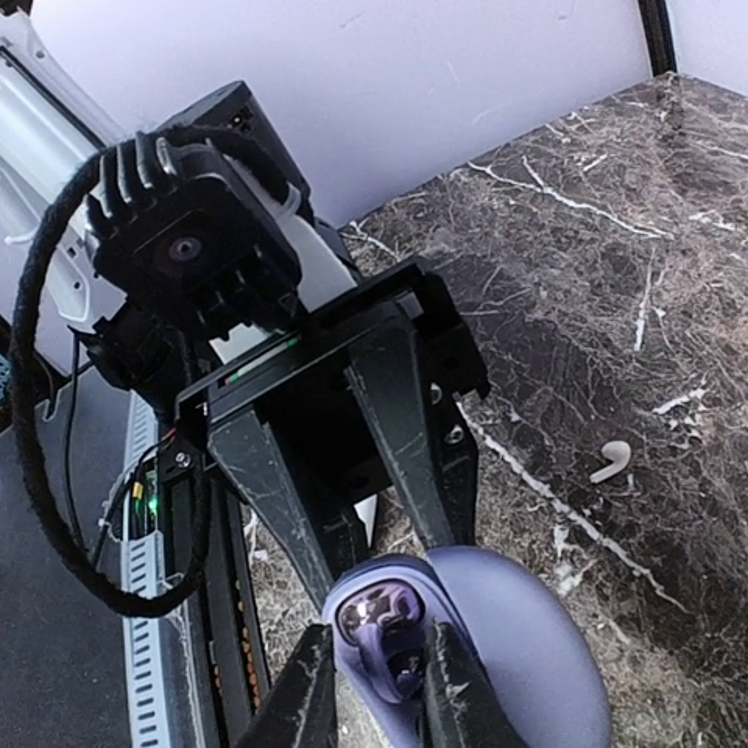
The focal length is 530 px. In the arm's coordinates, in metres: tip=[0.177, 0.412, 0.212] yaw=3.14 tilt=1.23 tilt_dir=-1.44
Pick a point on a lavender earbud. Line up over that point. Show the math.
Lavender earbud: pixel (379, 624)
Spot straight below the gripper: (524, 723)
Error right in the picture: about 0.001 m
Error up in the picture: about 0.005 m
Picture right, in the arm's axes = (cos(yaw), sin(yaw)) = (cos(3.14), sin(3.14)) = (-1.000, 0.002)
Picture up, in the arm's axes = (-sin(yaw), cos(yaw)) = (-0.002, -1.000)
Move = error right * picture right + error up * picture up = 0.001 * (-1.000, 0.002) + 0.005 * (-0.002, -1.000) = (-0.001, -0.005) m
New position = tip + move = (0.177, 0.412) + (-0.001, -0.005) = (0.176, 0.407) m
Length of the move = sqrt((-0.001)^2 + (-0.005)^2) = 0.005 m
Lined up before moving (within 0.02 m)? 0.005 < 0.02, so yes
